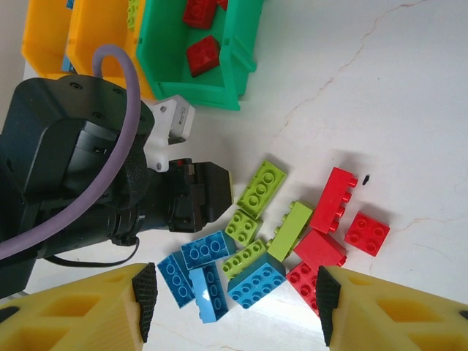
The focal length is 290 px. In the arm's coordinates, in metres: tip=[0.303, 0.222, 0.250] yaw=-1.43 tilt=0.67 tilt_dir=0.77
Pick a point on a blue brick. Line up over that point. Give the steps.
Blue brick: at (265, 274)
Going straight down, the gripper lands at: (325, 221)
Error right in the image ≈ -0.063 m
Error up in the image ≈ -0.060 m
Image right, in the arm's axes = (cos(yaw), sin(yaw)) = (cos(-1.43), sin(-1.43)) = (0.140, -0.990)
Image up, in the arm's axes = (-sin(yaw), cos(yaw)) = (0.990, 0.140)
Move = error right × image right + error up × image up = -0.063 × (0.140, -0.990) + (-0.060) × (0.990, 0.140) = (-0.068, 0.054) m
Target = tip + move = (0.303, 0.222) + (-0.068, 0.054) = (0.235, 0.276) m
Distance to move = √((-0.068)² + 0.054²) = 0.087 m
Already lined up (within 0.02 m)? 0.087 ≥ 0.02, so no
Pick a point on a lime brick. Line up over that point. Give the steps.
Lime brick: at (268, 178)
Going straight down, the gripper lands at: (325, 221)
Error right in the image ≈ -0.066 m
Error up in the image ≈ 0.044 m
Image right, in the arm's axes = (cos(yaw), sin(yaw)) = (cos(-1.43), sin(-1.43)) = (0.140, -0.990)
Image up, in the arm's axes = (-sin(yaw), cos(yaw)) = (0.990, 0.140)
Move = error right × image right + error up × image up = -0.066 × (0.140, -0.990) + 0.044 × (0.990, 0.140) = (0.034, 0.072) m
Target = tip + move = (0.303, 0.222) + (0.034, 0.072) = (0.337, 0.294) m
Distance to move = √(0.034² + 0.072²) = 0.080 m
Already lined up (within 0.02 m)? 0.080 ≥ 0.02, so no
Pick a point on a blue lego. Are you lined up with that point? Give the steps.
Blue lego: at (174, 272)
Going straight down, the gripper lands at: (325, 221)
Error right in the image ≈ -0.188 m
Error up in the image ≈ -0.074 m
Image right, in the arm's axes = (cos(yaw), sin(yaw)) = (cos(-1.43), sin(-1.43)) = (0.140, -0.990)
Image up, in the arm's axes = (-sin(yaw), cos(yaw)) = (0.990, 0.140)
Move = error right × image right + error up × image up = -0.188 × (0.140, -0.990) + (-0.074) × (0.990, 0.140) = (-0.100, 0.176) m
Target = tip + move = (0.303, 0.222) + (-0.100, 0.176) = (0.203, 0.398) m
Distance to move = √((-0.100)² + 0.176²) = 0.202 m
Lined up (within 0.02 m)? 0.202 ≥ 0.02, so no
